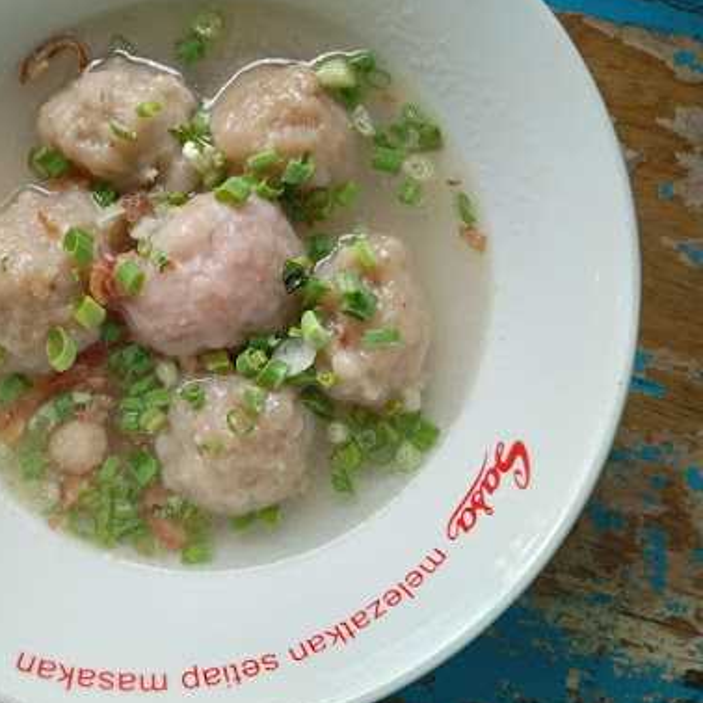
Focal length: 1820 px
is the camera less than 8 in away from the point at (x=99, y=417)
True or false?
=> False
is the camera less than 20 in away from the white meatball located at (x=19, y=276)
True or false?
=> True
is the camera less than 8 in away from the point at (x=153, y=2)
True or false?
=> False
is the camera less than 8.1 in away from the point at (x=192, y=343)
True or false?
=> False
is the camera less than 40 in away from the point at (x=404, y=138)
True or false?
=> True
